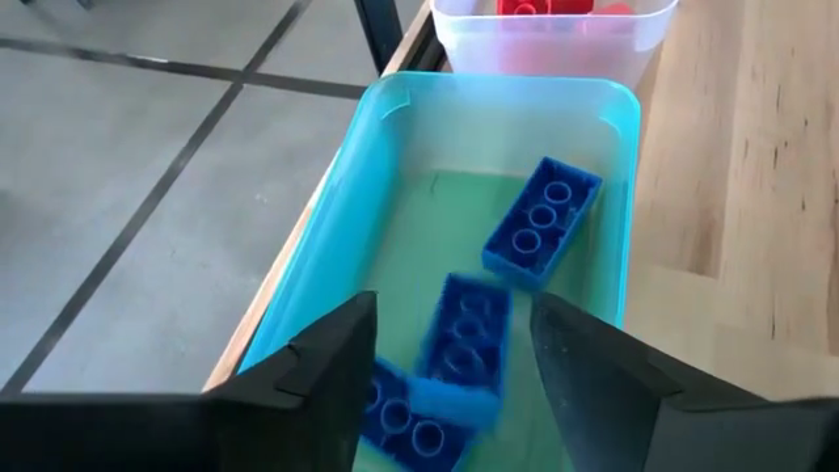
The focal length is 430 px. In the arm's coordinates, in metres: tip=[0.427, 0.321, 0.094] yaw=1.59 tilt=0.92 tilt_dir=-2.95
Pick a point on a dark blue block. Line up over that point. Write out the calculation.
Dark blue block: pixel (455, 384)
Where the gripper would land: (490, 380)
Gap right in the picture ≈ -0.014 m
Gap up in the picture ≈ -0.002 m
Picture right, in the arm's axes = (cos(yaw), sin(yaw)) = (cos(1.59), sin(1.59)) = (-0.019, 1.000)
Picture up, in the arm's axes = (-sin(yaw), cos(yaw)) = (-1.000, -0.019)
Move = gap right * picture right + gap up * picture up = -0.014 * (-0.019, 1.000) + (-0.002) * (-1.000, -0.019) = (0.002, -0.014) m
New position = tip + move = (0.427, 0.321) + (0.002, -0.014) = (0.429, 0.307) m
Distance to move = sqrt(0.002^2 + (-0.014)^2) = 0.014 m
Already lined up (within 0.02 m)? 0.014 < 0.02, so yes
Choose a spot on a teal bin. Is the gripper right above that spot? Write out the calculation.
Teal bin: pixel (452, 133)
Where the gripper would land: (490, 380)
Gap right in the picture ≈ -0.009 m
Gap up in the picture ≈ 0.138 m
Picture right, in the arm's axes = (cos(yaw), sin(yaw)) = (cos(1.59), sin(1.59)) = (-0.019, 1.000)
Picture up, in the arm's axes = (-sin(yaw), cos(yaw)) = (-1.000, -0.019)
Move = gap right * picture right + gap up * picture up = -0.009 * (-0.019, 1.000) + 0.138 * (-1.000, -0.019) = (-0.138, -0.012) m
New position = tip + move = (0.427, 0.321) + (-0.138, -0.012) = (0.289, 0.309) m
Distance to move = sqrt((-0.138)^2 + (-0.012)^2) = 0.139 m
Lined up (within 0.02 m)? 0.139 >= 0.02, so no
